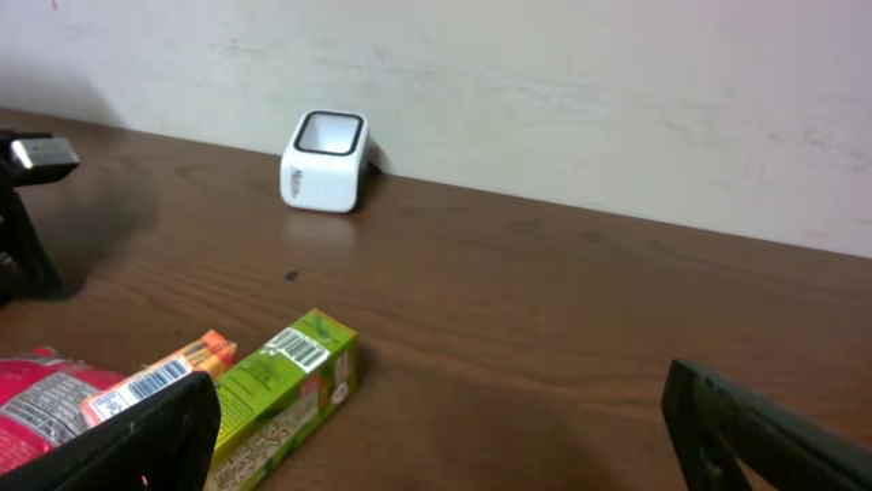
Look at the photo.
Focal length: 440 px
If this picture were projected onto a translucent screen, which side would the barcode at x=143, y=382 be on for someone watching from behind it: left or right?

Right.

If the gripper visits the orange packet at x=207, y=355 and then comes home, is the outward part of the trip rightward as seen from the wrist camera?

No.

